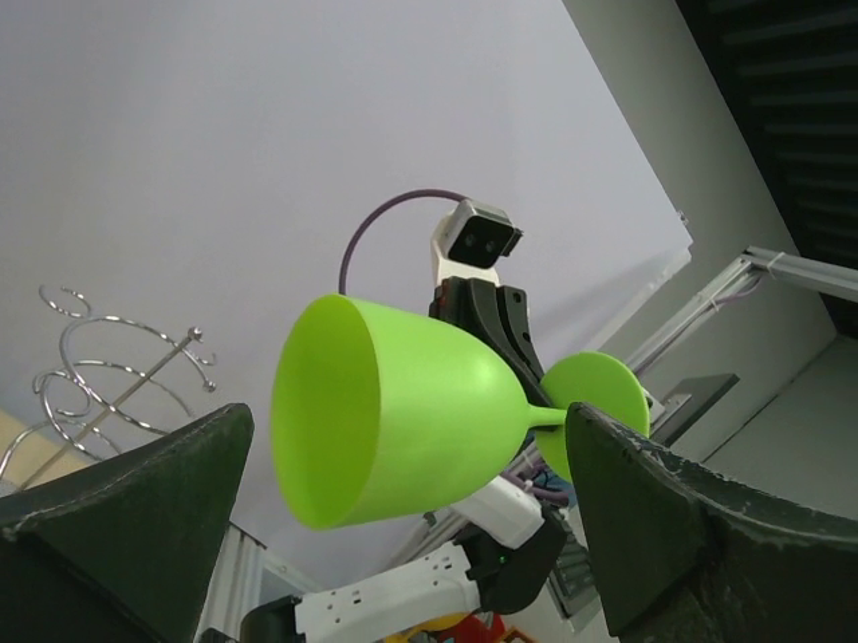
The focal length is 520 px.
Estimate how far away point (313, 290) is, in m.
0.760
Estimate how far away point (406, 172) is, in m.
0.743
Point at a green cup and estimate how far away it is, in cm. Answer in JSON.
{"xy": [400, 414], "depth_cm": 16.4}
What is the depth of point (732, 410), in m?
2.797
